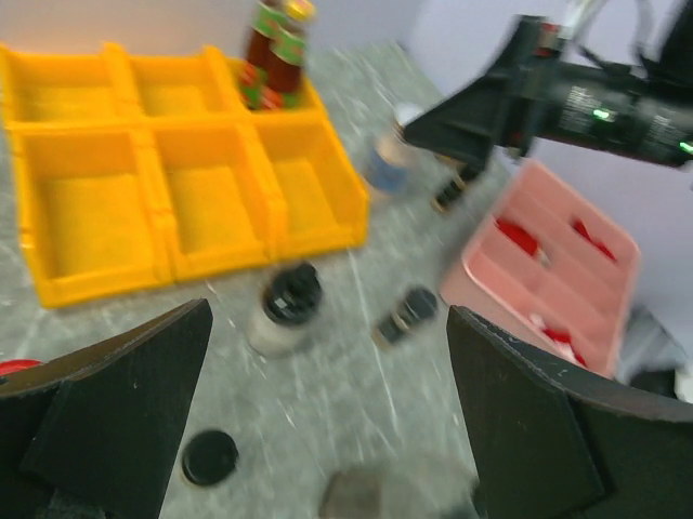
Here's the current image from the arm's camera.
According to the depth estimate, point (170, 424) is 12 cm from the camera.
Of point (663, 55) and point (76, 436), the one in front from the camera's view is point (76, 436).
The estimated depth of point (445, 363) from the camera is 55 cm.
